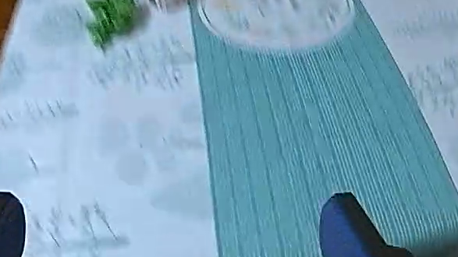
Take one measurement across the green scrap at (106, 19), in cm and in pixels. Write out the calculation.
Physical size ≈ 6.5 cm
Edge pixels: (87, 25), (137, 11)
Apparent size = √((137 − 87)² + (25 − 11)²) = 52 px
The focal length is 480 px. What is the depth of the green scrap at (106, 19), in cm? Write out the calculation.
Distance = focal length × physical size / apparent size = 480 × 6.5 / 52 = 60.0 cm
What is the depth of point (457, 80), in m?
0.474
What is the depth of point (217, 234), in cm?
38.8
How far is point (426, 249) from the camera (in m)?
0.358
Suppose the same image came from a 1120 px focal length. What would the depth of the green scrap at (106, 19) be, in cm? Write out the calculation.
Distance = focal length × physical size / apparent size = 1120 × 6.5 / 52 = 140.0 cm
